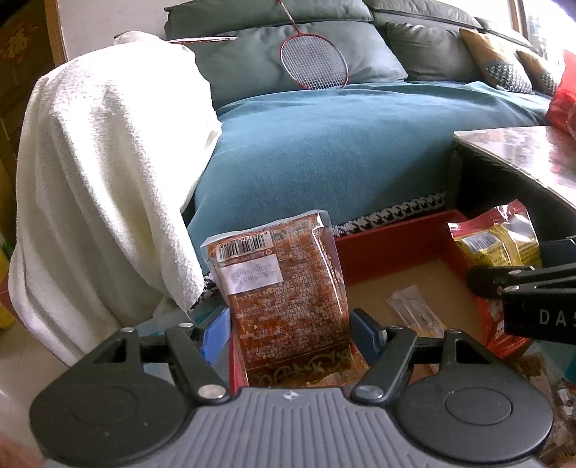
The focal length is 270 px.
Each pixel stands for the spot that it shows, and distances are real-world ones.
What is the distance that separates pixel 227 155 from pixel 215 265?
0.686ft

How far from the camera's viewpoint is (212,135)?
0.39 m

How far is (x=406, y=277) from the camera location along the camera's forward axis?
30.6 cm

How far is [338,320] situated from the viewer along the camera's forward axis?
0.15 metres

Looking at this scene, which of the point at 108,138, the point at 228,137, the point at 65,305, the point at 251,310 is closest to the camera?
the point at 251,310

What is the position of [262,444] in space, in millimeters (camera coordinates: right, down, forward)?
(-6, 39, 43)

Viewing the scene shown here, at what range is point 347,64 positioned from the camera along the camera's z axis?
679 mm

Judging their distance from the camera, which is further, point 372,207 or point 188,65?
point 188,65

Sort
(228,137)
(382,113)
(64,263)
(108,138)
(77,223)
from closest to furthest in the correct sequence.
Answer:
(108,138) < (77,223) < (64,263) < (382,113) < (228,137)

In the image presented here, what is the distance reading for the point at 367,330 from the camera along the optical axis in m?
0.11

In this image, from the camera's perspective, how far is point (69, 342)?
29.2 cm

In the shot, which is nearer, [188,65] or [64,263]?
[64,263]

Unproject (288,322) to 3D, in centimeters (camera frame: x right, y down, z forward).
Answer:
(-0.1, 4.0, 14.5)

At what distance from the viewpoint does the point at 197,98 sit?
1.271ft

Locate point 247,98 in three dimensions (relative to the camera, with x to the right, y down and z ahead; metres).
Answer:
(-0.113, -0.397, 0.618)

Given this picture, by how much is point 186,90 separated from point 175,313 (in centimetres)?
33.7

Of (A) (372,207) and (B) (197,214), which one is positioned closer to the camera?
(B) (197,214)

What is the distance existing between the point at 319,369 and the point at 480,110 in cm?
51.3

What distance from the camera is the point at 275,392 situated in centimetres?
6.1

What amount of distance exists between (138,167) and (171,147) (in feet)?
0.19

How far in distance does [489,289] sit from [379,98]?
1.660ft

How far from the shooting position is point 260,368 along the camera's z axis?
137 millimetres

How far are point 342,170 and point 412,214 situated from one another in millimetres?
120
